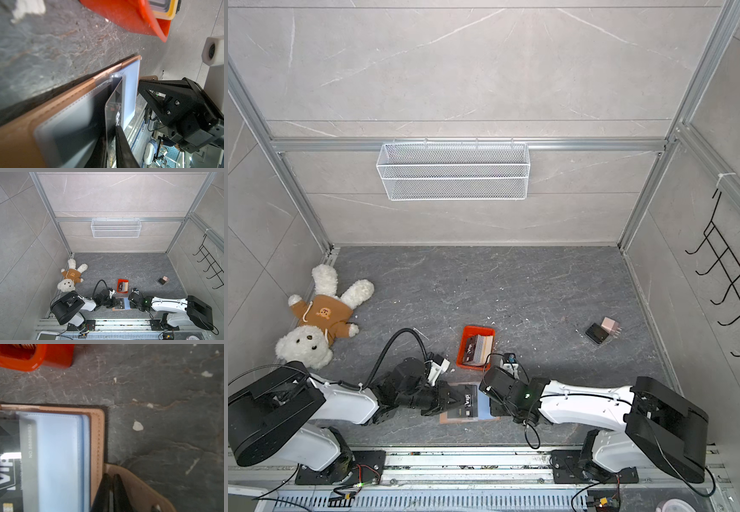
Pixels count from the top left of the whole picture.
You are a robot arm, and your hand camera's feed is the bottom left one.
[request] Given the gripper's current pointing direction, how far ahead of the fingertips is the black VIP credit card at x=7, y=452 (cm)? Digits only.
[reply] 1.7
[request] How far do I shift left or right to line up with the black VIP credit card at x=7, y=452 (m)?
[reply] left 0.088
